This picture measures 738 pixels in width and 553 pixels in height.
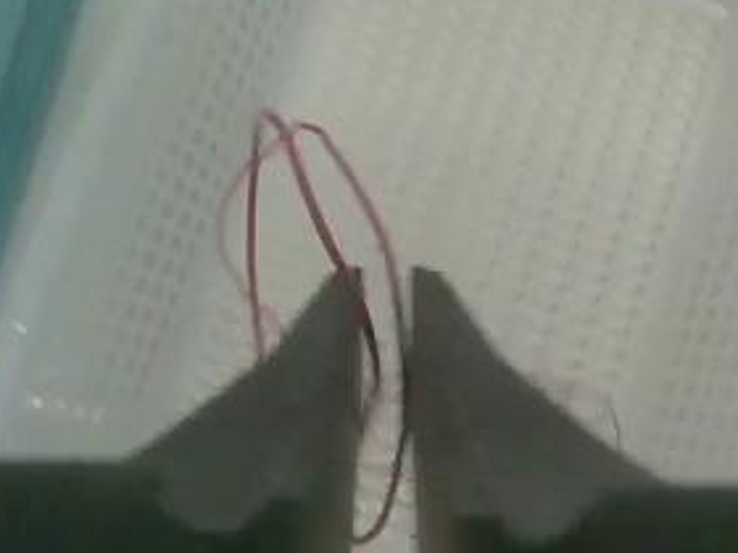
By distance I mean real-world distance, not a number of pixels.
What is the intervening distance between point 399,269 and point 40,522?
415 mm

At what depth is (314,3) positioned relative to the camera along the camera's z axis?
18.26 inches

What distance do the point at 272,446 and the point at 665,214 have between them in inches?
15.26

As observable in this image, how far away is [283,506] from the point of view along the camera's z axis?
0.224 feet

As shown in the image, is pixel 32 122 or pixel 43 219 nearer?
pixel 43 219

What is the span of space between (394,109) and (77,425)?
0.19 m

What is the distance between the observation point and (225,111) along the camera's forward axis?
42.8cm

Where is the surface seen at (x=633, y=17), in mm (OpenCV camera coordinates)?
(121, -119, 460)

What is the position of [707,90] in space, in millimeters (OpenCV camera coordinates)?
(152, -83, 453)

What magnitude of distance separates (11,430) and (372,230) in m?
0.17

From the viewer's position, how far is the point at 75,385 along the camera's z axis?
0.39m

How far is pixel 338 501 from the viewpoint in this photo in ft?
0.32

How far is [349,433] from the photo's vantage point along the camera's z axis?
11.5 cm

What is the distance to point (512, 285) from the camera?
0.45 m

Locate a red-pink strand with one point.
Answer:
(251, 206)

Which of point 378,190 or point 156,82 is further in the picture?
point 378,190

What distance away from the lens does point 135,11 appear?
36.5 cm

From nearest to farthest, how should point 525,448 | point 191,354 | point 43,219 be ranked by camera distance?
point 525,448 < point 43,219 < point 191,354
